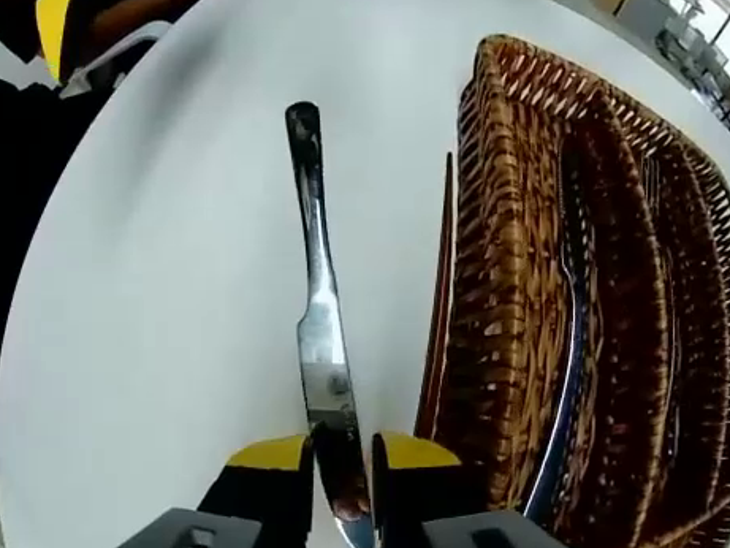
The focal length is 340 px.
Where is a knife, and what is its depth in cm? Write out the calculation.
Position in the image: (328, 395)
Edge pixels: (298, 333), (341, 327)
Apparent size = √((341 − 298)² + (333 − 327)²) = 43 px
Actual size ≈ 1.7 cm
Distance = focal length × actual size / apparent size = 340 × 1.7 / 43 = 13.4 cm
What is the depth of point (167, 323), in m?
0.135
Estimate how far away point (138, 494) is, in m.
0.110
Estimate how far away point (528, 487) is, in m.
0.107
